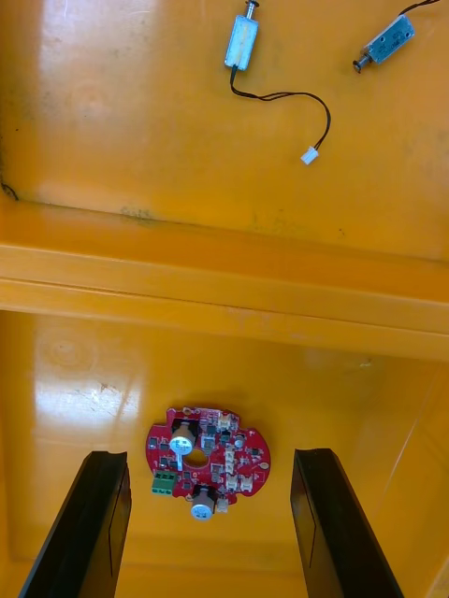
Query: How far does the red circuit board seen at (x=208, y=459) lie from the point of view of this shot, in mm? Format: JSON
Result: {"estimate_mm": 264}
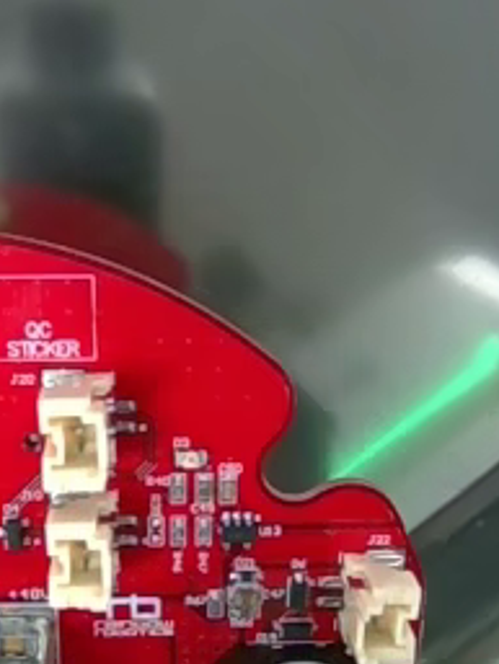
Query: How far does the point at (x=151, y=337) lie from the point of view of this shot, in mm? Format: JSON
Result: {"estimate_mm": 94}
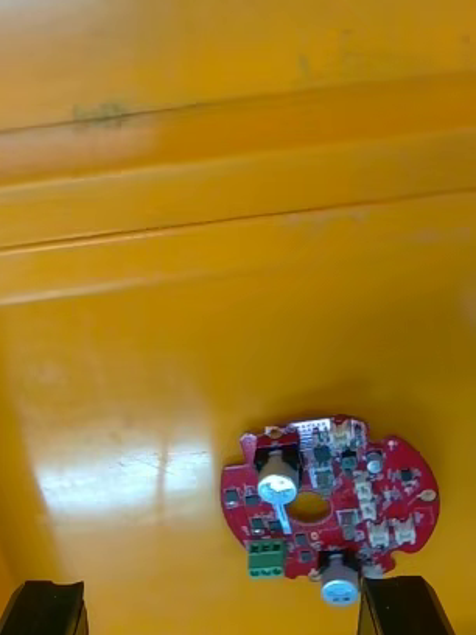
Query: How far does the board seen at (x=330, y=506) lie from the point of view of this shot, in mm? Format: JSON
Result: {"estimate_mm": 261}
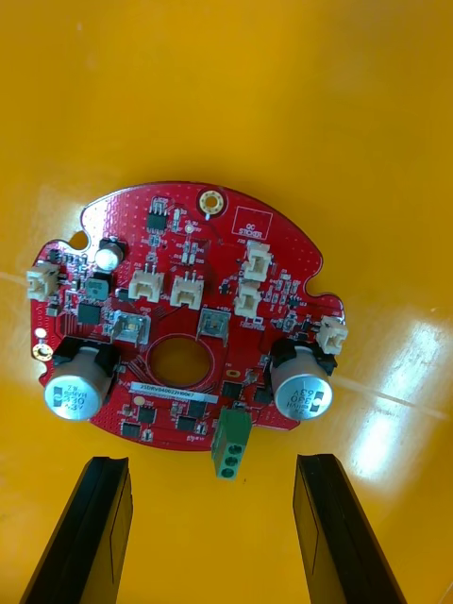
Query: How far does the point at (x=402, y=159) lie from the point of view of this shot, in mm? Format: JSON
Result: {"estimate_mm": 108}
